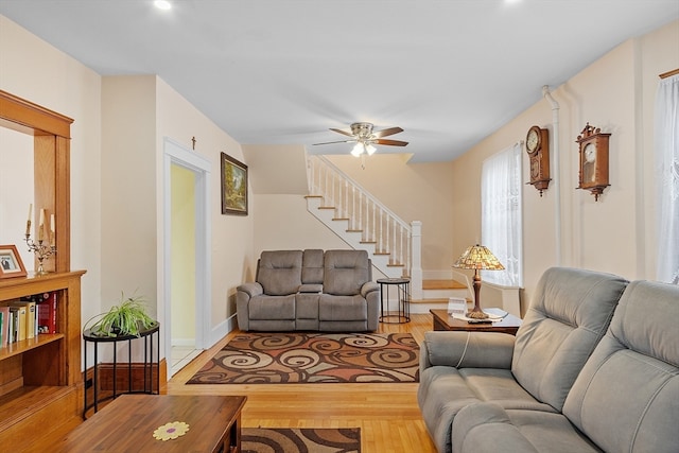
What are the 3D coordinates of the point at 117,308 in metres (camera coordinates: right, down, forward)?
(-1.65, 0.61, 3.02)

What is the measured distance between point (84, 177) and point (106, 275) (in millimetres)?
786

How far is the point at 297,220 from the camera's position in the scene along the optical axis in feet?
21.6

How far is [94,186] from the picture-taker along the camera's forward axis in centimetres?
321

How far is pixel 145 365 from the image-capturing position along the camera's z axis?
3.04 m

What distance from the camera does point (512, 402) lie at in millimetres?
1951

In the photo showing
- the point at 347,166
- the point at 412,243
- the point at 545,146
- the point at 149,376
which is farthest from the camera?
the point at 347,166

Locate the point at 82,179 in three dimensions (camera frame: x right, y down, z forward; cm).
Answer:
(-196, -36, 310)

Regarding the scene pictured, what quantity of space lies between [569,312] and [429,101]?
8.27ft

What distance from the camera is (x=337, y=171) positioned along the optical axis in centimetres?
681

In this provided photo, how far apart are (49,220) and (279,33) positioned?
6.47ft

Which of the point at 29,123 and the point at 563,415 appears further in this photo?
the point at 29,123

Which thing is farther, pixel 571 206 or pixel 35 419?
pixel 571 206

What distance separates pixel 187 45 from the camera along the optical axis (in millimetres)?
2744

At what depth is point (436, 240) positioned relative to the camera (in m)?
7.61

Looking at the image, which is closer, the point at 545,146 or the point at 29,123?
the point at 29,123

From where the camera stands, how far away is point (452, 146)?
616cm

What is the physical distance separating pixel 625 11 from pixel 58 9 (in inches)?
128

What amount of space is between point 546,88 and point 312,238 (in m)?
4.01

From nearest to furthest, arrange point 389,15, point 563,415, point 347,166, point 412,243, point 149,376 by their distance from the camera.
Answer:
point 563,415 → point 389,15 → point 149,376 → point 412,243 → point 347,166

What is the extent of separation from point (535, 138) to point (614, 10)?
1685 millimetres

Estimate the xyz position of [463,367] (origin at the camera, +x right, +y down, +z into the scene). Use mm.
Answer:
(761, 868, 2502)

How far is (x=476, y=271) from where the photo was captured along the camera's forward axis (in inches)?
124
